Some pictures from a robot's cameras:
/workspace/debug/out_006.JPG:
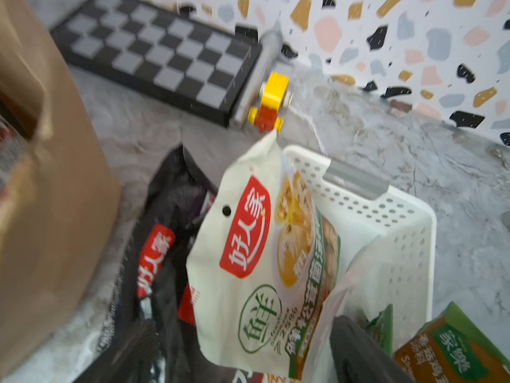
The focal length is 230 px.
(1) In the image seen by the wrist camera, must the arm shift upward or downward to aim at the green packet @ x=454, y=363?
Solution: Down.
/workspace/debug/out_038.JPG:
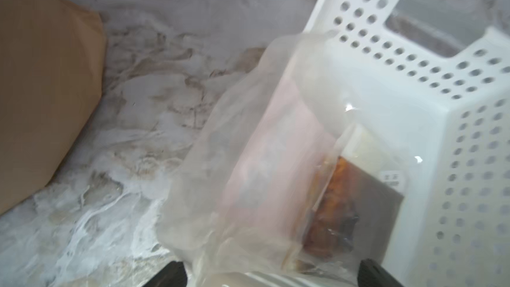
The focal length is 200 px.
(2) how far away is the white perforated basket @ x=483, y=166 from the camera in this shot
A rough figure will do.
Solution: ~19cm.
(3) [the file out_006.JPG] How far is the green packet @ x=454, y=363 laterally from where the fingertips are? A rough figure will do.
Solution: Right 17cm.
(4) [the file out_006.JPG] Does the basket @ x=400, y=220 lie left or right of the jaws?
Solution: Right.
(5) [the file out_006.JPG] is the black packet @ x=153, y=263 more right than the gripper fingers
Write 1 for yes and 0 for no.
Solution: 0
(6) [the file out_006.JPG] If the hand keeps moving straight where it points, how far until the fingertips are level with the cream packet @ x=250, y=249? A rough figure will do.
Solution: ~8cm.
